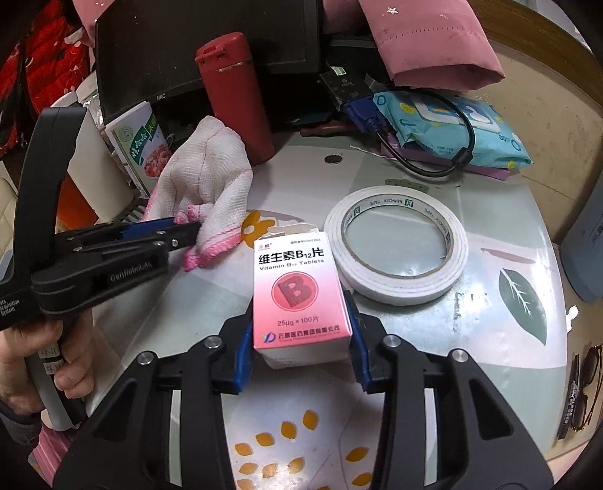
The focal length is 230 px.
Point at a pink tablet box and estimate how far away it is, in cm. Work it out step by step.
Position in the image: (300, 313)
Endpoints: (253, 305), (342, 294)
Span in pixels = sqrt((342 - 253)^2 + (305 - 294)^2) = 90 px
Real span: about 3.7 cm
Distance from the camera = focal length * real span / span in pixels = 230 * 3.7 / 90 = 9.5 cm
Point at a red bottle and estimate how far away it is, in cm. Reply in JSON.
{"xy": [225, 63], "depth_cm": 16.4}
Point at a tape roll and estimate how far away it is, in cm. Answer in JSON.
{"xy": [381, 286], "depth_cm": 12.2}
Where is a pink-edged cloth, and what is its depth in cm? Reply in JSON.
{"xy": [204, 182], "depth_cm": 18.9}
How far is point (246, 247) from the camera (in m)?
0.175
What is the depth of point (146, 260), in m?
0.100
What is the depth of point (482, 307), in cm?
10.8
